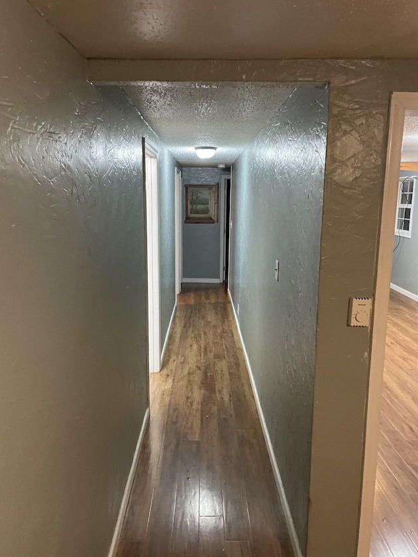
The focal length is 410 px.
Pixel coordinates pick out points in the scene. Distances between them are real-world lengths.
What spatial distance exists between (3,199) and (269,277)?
6.39ft

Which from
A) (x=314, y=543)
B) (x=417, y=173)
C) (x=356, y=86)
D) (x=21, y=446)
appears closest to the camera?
(x=21, y=446)

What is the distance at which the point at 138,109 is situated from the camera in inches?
88.0

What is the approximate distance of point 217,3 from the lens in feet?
3.18

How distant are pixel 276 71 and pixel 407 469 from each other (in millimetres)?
2298

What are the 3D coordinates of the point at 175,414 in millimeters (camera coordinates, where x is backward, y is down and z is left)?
(-2978, 995, 246)

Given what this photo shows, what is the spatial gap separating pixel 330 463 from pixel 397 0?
152 centimetres

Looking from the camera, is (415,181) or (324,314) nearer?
(324,314)

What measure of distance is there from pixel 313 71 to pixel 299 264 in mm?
767

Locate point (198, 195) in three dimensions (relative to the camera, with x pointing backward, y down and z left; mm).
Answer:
(-7232, -1479, 187)

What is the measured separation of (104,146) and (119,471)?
4.90ft

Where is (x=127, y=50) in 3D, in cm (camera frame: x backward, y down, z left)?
(-131, -73, 26)

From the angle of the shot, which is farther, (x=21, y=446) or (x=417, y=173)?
(x=417, y=173)

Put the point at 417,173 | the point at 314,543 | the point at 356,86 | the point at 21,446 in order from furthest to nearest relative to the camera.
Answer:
the point at 417,173, the point at 314,543, the point at 356,86, the point at 21,446

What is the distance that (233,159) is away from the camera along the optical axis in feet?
17.3

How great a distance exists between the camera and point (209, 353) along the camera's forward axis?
4.15 meters

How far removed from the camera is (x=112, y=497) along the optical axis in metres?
1.81

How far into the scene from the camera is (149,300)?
140 inches

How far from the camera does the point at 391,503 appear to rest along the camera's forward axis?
84.4 inches

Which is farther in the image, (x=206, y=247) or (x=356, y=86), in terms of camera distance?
(x=206, y=247)

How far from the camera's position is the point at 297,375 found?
1.84 meters

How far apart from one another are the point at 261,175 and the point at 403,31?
1809 millimetres

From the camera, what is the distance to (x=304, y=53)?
132 centimetres
